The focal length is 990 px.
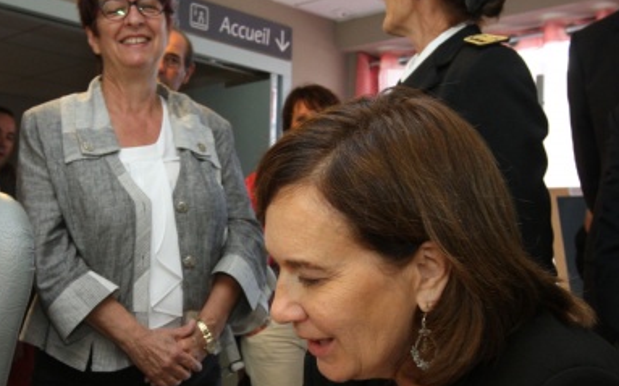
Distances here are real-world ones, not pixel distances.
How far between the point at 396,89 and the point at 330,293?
313 mm

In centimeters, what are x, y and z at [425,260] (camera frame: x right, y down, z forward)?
(13, 8, 114)

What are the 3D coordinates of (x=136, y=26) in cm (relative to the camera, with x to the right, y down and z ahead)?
(-39, -38, 224)

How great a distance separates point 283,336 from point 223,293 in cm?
97

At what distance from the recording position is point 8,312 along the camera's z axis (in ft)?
4.99

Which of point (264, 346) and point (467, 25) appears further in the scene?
point (264, 346)

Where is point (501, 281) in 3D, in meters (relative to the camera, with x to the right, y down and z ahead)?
(0.21, 0.10, 1.14)

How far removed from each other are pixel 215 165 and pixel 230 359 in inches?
17.8

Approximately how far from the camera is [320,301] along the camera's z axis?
114cm

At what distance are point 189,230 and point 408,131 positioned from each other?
1.10 meters

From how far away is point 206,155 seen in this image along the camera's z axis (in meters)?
2.26

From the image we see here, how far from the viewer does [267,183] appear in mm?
1190

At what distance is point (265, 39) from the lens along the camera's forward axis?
6.17 m

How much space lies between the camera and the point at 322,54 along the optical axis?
22.2 ft

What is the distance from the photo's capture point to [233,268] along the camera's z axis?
2193 millimetres

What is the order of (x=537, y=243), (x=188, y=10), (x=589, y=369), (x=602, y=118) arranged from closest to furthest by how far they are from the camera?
(x=589, y=369) < (x=537, y=243) < (x=602, y=118) < (x=188, y=10)

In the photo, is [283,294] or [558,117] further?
[558,117]

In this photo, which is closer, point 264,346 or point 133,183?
point 133,183

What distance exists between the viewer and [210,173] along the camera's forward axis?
226 centimetres

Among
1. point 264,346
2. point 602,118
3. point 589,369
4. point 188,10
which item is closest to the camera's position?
point 589,369

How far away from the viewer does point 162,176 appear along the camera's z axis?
218 centimetres

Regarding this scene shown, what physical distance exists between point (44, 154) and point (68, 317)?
0.39 m

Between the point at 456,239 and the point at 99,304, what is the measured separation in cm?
109
